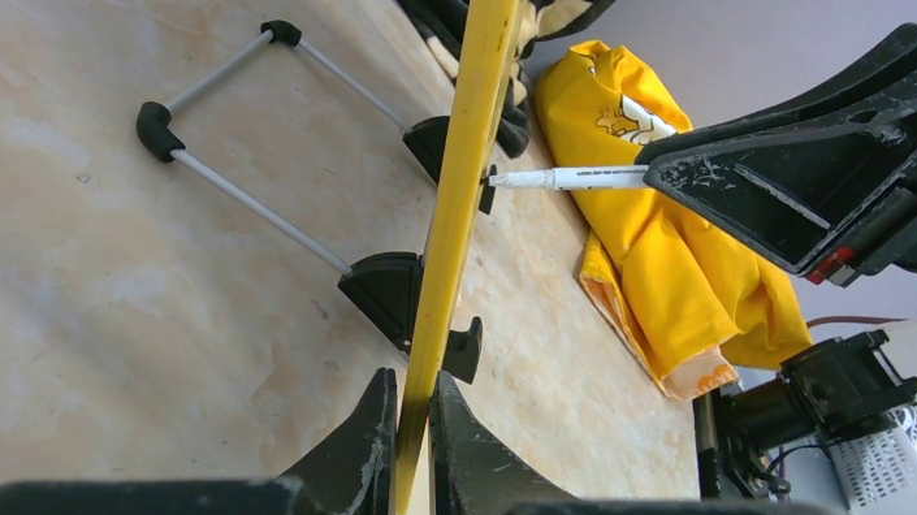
* **left or right from the jaws to the white marker:** Right
* **forward end effector travel left to the white marker:** 13.4 cm
